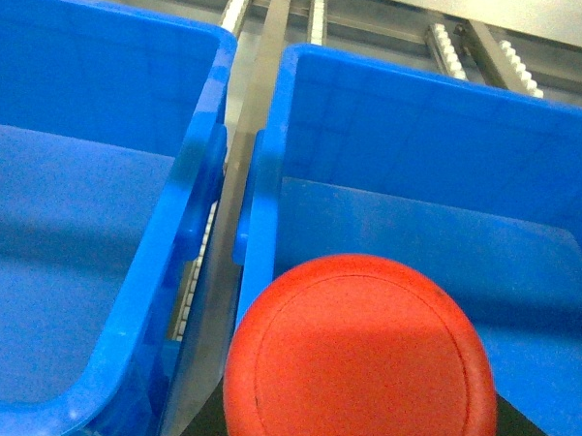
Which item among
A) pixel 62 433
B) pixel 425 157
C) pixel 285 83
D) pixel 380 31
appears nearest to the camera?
pixel 62 433

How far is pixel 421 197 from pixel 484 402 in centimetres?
43.2

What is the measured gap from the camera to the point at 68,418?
0.454 ft

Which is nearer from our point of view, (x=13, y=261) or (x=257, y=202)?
(x=257, y=202)

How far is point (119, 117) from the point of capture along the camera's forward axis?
0.408 m

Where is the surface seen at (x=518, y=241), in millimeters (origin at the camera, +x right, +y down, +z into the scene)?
(279, 29, 469)

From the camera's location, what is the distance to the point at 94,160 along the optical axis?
42.4 cm

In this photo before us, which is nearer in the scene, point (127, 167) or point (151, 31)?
point (151, 31)

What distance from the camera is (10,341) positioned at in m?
0.302

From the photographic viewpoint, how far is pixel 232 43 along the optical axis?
0.329 meters

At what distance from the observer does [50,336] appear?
30.9 cm

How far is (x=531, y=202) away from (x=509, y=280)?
10.5 centimetres

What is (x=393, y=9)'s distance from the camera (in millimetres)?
913

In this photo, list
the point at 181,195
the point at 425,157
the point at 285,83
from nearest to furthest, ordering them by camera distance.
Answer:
the point at 181,195, the point at 285,83, the point at 425,157

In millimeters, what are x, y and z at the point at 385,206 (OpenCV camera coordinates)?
(112, -14, 460)

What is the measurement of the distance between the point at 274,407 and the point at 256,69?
23.71 inches

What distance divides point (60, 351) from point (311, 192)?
11.21 inches

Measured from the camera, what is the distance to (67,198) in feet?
1.290

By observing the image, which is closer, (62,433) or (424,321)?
(424,321)

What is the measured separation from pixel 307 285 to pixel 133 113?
0.390m

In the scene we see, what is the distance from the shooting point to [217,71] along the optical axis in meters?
0.300

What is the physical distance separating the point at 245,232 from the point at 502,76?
777 mm

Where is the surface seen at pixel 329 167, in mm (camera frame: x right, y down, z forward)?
(44, -58, 444)
